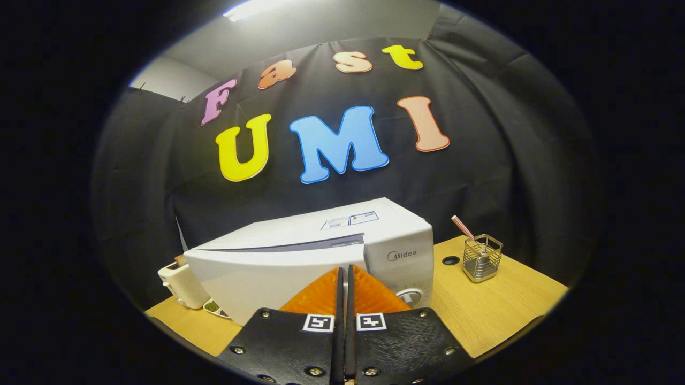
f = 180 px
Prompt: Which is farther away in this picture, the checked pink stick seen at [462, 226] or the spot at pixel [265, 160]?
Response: the spot at pixel [265, 160]

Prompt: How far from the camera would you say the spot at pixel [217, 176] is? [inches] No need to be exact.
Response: about 26 inches

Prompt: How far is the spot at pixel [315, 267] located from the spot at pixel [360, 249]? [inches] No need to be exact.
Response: about 2 inches

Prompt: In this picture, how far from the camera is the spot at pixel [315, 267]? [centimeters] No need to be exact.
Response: about 14 centimeters

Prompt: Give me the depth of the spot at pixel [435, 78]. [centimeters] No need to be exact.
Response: about 54 centimeters

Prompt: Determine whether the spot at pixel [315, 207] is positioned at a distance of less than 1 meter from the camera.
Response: yep

